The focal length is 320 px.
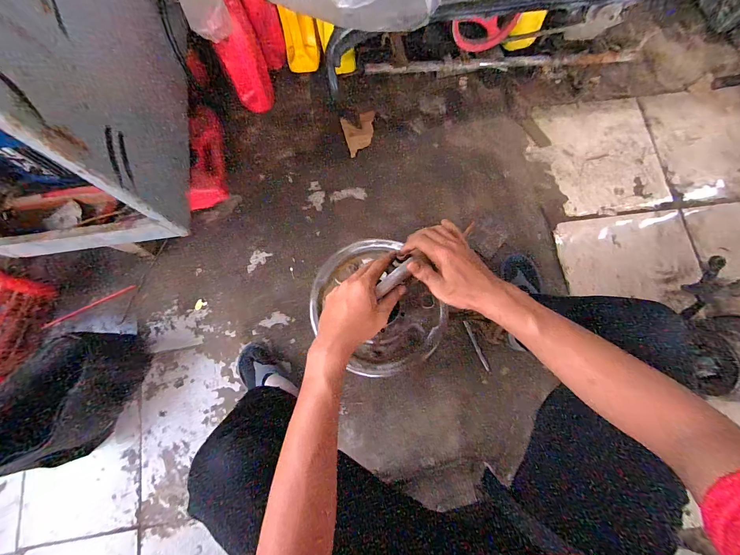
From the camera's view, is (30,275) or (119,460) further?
(30,275)

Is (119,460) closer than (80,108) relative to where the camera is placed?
No

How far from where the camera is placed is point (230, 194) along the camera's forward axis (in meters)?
0.921

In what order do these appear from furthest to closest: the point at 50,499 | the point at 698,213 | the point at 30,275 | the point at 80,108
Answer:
1. the point at 698,213
2. the point at 30,275
3. the point at 50,499
4. the point at 80,108

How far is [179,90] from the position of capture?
0.751 m

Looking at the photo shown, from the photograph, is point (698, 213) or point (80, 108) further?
point (698, 213)

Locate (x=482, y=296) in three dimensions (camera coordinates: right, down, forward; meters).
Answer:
(0.139, 0.023, 0.390)

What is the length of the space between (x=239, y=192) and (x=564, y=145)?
3.340ft

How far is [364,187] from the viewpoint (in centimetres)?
95.2

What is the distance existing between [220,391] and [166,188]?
0.509 meters

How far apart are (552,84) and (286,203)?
37.26 inches

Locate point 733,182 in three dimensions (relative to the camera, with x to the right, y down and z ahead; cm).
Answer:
(110.6, -28.8, 96.1)

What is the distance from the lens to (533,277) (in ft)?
2.843

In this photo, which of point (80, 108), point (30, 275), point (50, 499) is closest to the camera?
point (80, 108)

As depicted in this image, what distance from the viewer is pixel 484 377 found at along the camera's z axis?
81.8 centimetres

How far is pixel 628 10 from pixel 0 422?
72.14 inches

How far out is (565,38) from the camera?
36.94 inches

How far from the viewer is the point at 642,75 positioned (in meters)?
1.020

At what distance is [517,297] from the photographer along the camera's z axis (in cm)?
38.8

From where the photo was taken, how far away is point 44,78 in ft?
1.363

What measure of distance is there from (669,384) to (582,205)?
812 millimetres

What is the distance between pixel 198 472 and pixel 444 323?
25.29 inches

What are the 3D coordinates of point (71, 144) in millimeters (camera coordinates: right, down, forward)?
(-415, -185, 440)
